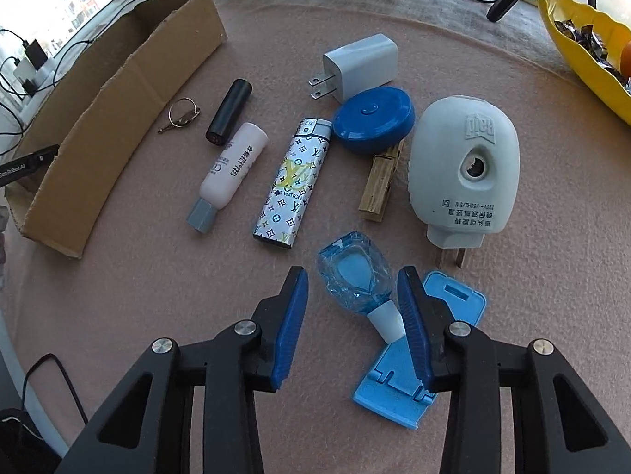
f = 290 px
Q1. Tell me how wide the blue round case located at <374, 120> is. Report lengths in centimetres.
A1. About 4.9cm.

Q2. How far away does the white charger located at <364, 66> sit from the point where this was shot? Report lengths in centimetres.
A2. About 16.8cm.

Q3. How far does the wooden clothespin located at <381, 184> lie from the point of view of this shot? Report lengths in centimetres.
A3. About 14.9cm.

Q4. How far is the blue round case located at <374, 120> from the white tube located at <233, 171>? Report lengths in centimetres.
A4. About 8.6cm.

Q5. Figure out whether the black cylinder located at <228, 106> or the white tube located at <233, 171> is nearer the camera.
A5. The white tube.

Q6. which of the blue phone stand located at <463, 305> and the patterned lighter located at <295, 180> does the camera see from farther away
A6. The patterned lighter.

